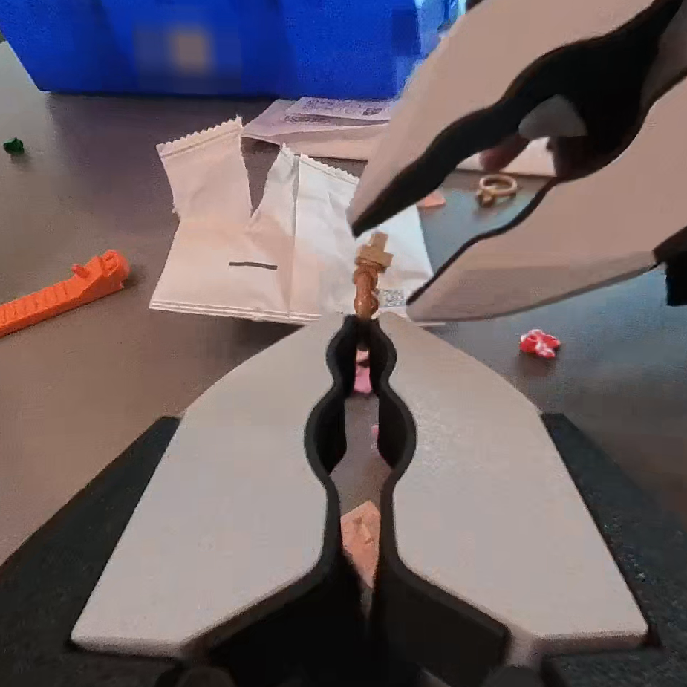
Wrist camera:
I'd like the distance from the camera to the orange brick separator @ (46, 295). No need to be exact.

274 millimetres

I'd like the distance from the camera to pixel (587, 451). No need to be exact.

87 millimetres

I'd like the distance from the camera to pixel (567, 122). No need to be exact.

163 millimetres

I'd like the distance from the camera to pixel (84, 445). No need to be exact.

221 millimetres

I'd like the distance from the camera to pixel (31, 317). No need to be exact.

267 millimetres

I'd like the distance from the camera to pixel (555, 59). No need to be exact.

133 millimetres

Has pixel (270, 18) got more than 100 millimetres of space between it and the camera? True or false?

true

